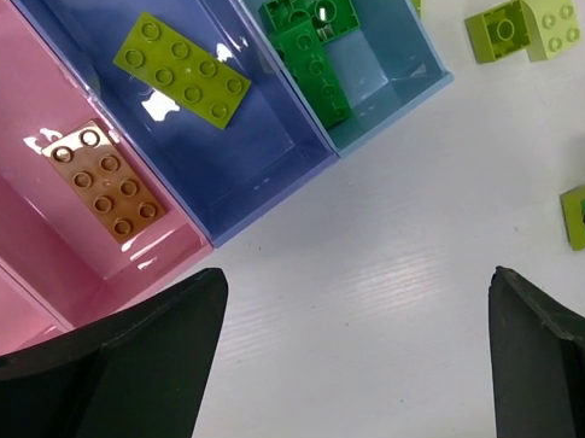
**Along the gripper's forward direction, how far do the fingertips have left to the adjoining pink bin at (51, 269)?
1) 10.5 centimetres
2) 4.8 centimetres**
2)

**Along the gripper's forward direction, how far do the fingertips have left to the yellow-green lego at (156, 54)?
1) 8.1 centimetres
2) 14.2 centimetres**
2)

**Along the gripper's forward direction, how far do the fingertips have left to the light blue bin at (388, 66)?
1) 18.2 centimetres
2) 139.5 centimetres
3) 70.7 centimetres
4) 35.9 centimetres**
1)

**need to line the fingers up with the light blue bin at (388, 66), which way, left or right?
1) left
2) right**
2)

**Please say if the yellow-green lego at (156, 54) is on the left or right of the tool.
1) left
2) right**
1)

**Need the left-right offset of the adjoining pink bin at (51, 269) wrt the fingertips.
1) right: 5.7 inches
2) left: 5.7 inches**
2)

